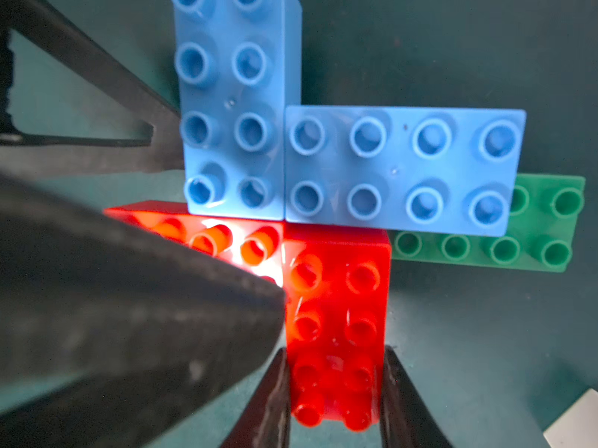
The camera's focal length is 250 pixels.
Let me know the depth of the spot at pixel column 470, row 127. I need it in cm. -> 6.1
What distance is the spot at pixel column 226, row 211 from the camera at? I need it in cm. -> 8.0
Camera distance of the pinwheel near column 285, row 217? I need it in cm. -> 7.6
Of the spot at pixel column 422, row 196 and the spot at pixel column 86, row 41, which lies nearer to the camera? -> spot at pixel column 422, row 196
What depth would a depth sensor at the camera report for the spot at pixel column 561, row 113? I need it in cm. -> 8.9
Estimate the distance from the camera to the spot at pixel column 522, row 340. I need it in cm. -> 11.0
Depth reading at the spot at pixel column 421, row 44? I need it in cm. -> 9.6
